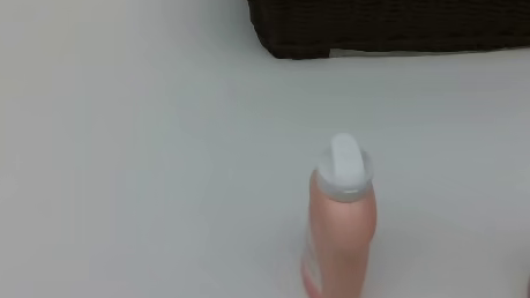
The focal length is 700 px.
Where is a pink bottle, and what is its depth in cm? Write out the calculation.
Position in the image: (341, 231)
Edges: (310, 223), (374, 229)
Apparent size = √((374 - 310)² + (229 - 223)²) = 64 px
Actual size ≈ 3.3 cm
Distance = focal length · actual size / apparent size = 700 · 3.3 / 64 = 36.1 cm
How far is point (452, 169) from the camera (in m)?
0.48
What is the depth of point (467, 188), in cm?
46.6
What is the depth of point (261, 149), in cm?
48.2
